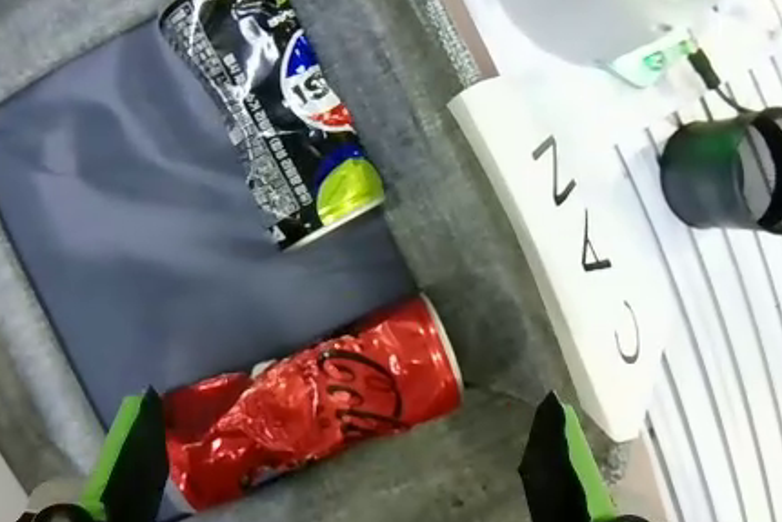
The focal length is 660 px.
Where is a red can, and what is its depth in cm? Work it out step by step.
Location: (315, 401)
Edge pixels: (289, 357), (328, 457)
Size in pixels = sqrt((328 - 289)^2 + (457 - 357)^2) = 107 px
Real size: about 4.3 cm
Depth = focal length * real size / size in pixels = 660 * 4.3 / 107 = 26.5 cm
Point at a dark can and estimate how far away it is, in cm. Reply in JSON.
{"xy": [280, 102], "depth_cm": 24.2}
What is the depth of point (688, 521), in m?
0.45
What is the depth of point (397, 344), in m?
0.25
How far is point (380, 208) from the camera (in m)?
0.28
